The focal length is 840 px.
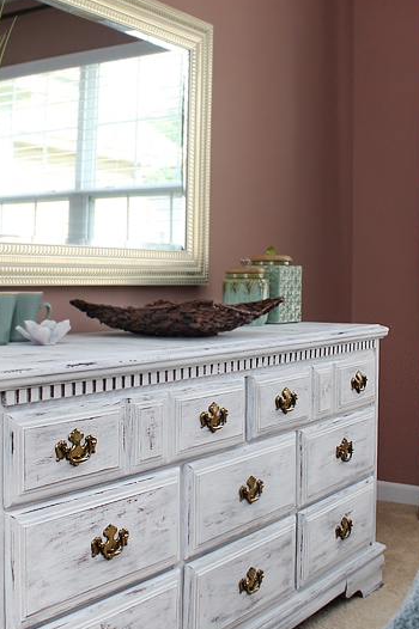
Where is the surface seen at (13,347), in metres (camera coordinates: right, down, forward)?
(-0.42, 0.07, 1.79)

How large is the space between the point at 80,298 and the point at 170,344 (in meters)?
0.55

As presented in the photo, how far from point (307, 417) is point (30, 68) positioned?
45.2 inches

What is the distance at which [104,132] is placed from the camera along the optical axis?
2.34 m

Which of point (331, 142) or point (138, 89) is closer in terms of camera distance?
point (138, 89)

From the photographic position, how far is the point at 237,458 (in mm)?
1975

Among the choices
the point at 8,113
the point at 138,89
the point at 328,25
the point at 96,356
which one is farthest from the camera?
the point at 328,25

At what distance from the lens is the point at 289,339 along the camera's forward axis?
2.13m

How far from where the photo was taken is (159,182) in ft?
8.32

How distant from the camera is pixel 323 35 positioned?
354cm

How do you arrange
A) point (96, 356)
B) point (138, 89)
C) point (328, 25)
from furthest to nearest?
point (328, 25)
point (138, 89)
point (96, 356)

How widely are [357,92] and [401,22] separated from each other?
1.14ft

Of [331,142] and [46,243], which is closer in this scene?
[46,243]

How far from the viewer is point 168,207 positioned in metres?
2.57

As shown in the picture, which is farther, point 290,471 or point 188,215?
point 188,215

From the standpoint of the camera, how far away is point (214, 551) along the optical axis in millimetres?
1909

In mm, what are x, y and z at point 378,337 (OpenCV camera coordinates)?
(525, 72, 2619)

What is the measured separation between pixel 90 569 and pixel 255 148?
1.90 meters

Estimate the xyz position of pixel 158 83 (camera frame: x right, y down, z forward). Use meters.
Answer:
(-0.15, -0.70, 2.54)

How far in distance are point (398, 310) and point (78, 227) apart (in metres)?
1.84

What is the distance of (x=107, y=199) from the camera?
235cm

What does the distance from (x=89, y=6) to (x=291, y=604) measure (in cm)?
168

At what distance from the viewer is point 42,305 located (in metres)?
2.08
